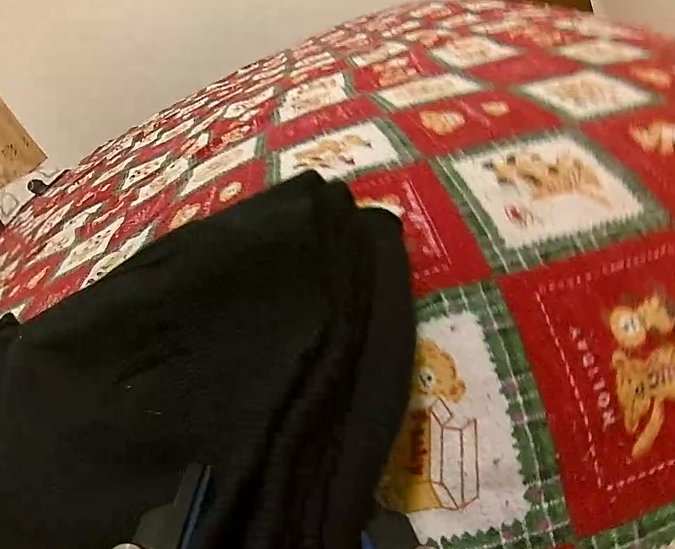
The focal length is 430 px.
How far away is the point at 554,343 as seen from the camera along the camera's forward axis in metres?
0.132

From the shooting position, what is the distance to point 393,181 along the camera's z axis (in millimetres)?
224

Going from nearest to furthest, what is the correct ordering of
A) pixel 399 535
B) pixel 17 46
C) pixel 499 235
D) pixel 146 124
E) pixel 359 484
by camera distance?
pixel 399 535
pixel 359 484
pixel 499 235
pixel 146 124
pixel 17 46

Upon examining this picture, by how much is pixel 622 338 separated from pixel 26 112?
260.6cm

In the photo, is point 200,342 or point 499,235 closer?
point 200,342

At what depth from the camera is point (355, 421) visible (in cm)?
12.0

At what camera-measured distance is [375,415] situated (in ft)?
0.396

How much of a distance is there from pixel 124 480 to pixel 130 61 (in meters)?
2.439

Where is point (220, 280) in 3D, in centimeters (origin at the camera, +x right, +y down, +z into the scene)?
(-4.0, 0.1, 14.2)

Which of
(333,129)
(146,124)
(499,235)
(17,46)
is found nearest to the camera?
(499,235)

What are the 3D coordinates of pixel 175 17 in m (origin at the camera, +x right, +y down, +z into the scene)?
(-0.775, -1.439, 1.880)

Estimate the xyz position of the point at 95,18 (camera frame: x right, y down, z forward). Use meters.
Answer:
(-1.202, -1.506, 1.760)

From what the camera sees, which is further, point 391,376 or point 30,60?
point 30,60

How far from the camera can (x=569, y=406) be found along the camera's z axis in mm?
116

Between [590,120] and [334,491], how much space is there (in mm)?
251

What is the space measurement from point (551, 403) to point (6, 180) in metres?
1.995

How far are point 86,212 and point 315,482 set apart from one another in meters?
0.576

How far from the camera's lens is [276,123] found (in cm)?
41.6

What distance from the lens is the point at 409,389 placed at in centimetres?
12.7

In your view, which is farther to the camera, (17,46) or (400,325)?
(17,46)

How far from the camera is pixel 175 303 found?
0.144 m

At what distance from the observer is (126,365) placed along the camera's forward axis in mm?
144

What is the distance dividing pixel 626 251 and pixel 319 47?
1004 millimetres
